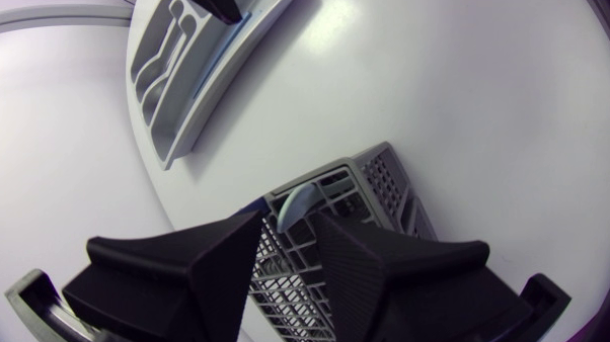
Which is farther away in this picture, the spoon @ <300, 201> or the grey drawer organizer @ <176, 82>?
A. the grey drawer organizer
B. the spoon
A. the grey drawer organizer
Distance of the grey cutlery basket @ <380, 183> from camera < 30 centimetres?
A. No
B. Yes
B. Yes
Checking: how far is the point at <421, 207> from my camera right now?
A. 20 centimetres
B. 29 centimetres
A. 20 centimetres
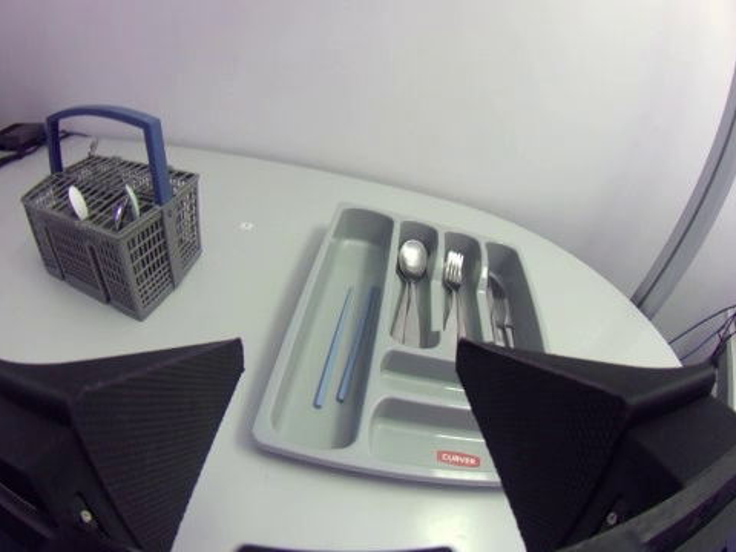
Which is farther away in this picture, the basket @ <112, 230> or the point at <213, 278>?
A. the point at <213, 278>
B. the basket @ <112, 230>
A. the point at <213, 278>
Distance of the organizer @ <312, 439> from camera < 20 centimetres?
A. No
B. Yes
A. No
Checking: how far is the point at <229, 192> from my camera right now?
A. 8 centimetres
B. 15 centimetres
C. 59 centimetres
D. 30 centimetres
C. 59 centimetres
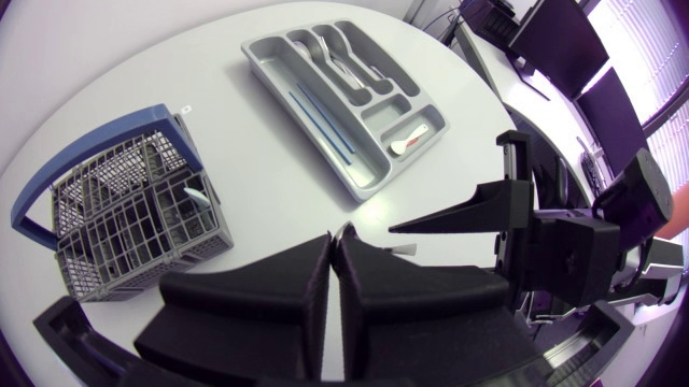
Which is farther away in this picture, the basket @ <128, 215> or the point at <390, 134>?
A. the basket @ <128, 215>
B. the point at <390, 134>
B. the point at <390, 134>
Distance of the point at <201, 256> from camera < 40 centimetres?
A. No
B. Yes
B. Yes
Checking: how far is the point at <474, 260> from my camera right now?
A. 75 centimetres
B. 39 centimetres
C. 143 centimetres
B. 39 centimetres
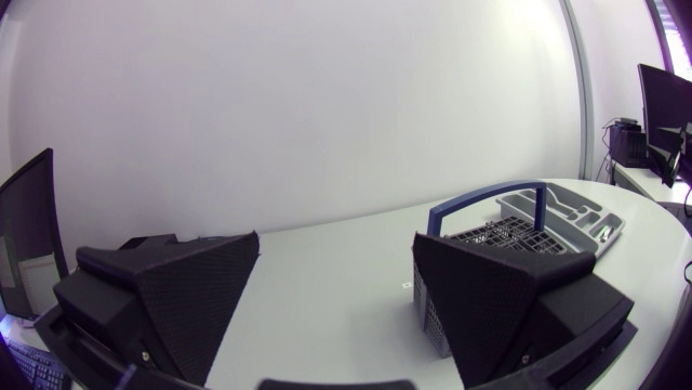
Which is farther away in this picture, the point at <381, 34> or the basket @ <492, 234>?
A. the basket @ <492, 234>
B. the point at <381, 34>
B. the point at <381, 34>
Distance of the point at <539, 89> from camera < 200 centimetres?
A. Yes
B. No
A. Yes
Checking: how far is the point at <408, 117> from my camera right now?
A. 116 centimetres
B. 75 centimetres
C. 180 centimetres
B. 75 centimetres
